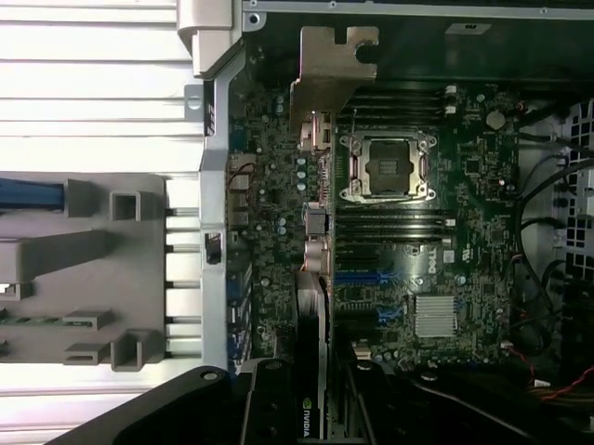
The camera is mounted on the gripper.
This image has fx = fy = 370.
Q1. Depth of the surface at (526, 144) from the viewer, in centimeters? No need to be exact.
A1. 41 centimeters

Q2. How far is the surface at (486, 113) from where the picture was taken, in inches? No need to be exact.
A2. 15 inches

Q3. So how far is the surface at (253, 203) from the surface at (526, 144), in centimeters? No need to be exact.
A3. 31 centimeters

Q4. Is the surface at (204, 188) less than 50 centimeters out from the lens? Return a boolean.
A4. True

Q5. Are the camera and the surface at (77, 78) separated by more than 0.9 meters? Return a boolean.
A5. False

